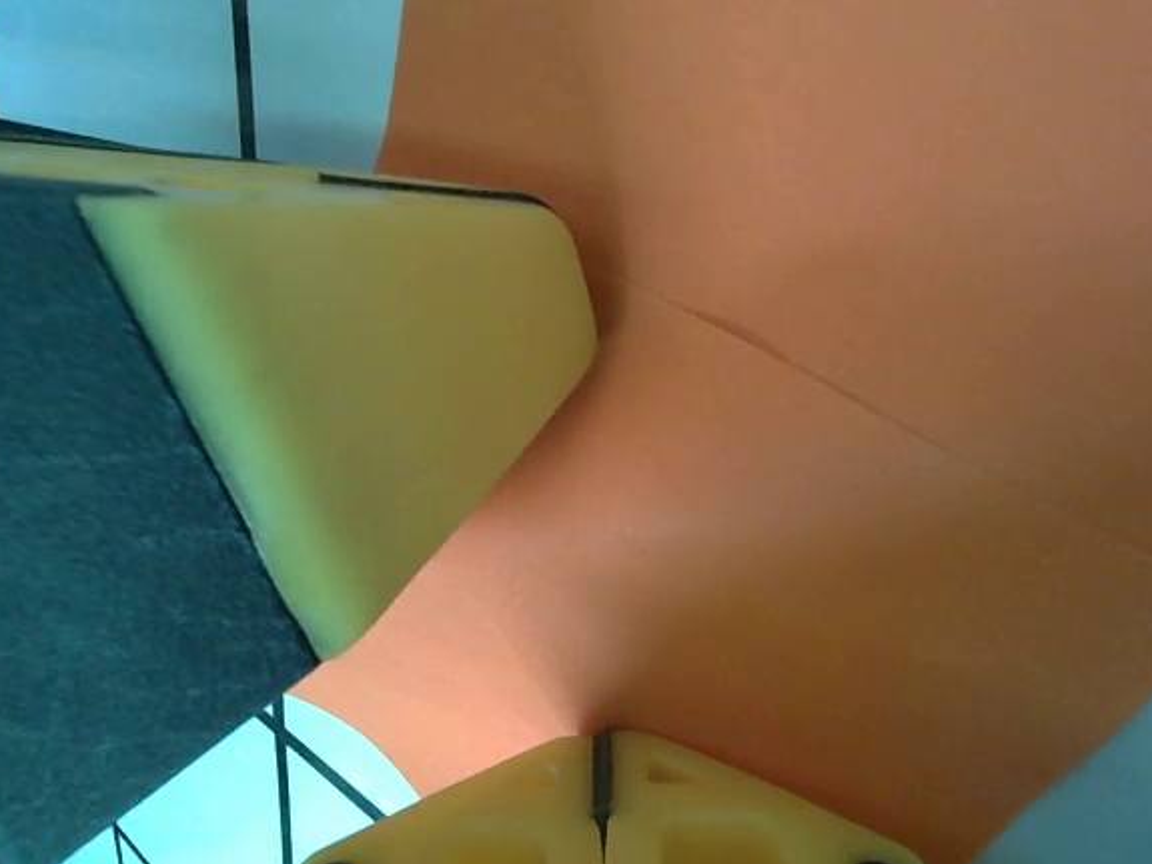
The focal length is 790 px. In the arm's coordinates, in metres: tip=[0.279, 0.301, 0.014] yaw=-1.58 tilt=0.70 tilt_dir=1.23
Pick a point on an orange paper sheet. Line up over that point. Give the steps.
Orange paper sheet: at (870, 524)
Where the gripper would land: (623, 764)
Error right in the picture ≈ 0.029 m
Error up in the picture ≈ 0.036 m
Picture right, in the arm's axes = (cos(yaw), sin(yaw)) = (cos(-1.58), sin(-1.58)) = (-0.009, -1.000)
Picture up, in the arm's axes = (-sin(yaw), cos(yaw)) = (1.000, -0.009)
Move = error right × picture right + error up × picture up = 0.029 × (-0.009, -1.000) + 0.036 × (1.000, -0.009) = (0.036, -0.029) m
Target = tip + move = (0.279, 0.301) + (0.036, -0.029) = (0.315, 0.272) m
Length of the move = √(0.036² + (-0.029)²) = 0.046 m
Lined up before the move (within 0.02 m)? 0.046 ≥ 0.02, so no
